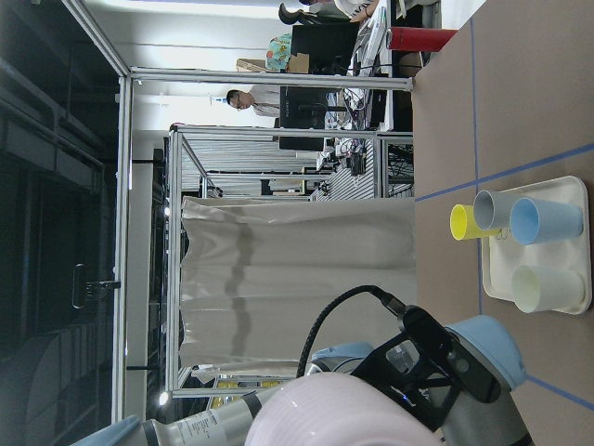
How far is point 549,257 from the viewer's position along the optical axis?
2.446 feet

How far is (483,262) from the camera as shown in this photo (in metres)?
0.952

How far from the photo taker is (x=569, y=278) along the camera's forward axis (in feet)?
2.183

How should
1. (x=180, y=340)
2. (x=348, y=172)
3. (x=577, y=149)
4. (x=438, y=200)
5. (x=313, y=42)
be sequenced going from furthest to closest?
1. (x=348, y=172)
2. (x=313, y=42)
3. (x=180, y=340)
4. (x=438, y=200)
5. (x=577, y=149)

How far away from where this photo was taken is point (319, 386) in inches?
10.35

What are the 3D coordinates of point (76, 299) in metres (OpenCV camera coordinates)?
(-0.621, 0.219, 1.203)

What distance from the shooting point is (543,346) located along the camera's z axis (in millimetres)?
765

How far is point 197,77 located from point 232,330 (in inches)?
43.06

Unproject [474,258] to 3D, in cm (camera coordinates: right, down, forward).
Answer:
(41.6, 8.7, 101.0)

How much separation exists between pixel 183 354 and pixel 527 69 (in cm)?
167.6

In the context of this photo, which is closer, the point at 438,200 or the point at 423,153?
the point at 438,200

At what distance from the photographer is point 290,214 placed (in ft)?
6.331

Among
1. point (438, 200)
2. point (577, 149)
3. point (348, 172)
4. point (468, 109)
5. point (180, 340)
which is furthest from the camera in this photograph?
point (348, 172)

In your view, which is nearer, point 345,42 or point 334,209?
point 334,209

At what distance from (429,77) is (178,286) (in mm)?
1308

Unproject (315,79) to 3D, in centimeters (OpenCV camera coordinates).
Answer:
(5.5, -45.5, 137.5)

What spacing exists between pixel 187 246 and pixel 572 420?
1.575 metres

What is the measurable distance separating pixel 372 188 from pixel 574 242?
1388 millimetres

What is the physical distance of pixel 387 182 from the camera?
6.666 feet

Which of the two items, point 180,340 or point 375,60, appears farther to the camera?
point 375,60

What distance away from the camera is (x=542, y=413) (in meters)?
0.762

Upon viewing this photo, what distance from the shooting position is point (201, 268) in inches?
75.12

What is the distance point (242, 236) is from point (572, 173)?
1.422 meters
